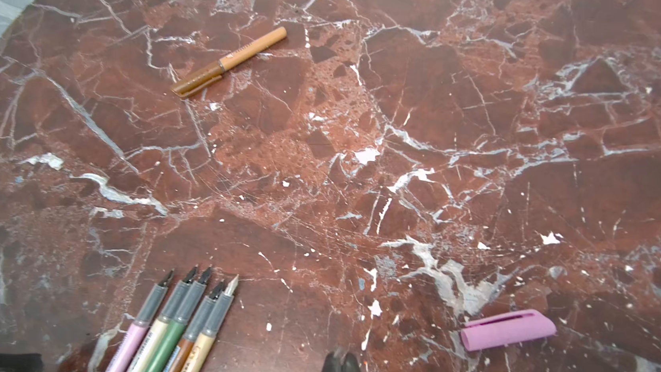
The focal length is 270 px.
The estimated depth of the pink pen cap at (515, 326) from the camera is 18.0 cm.
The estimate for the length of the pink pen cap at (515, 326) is 6.0 cm.
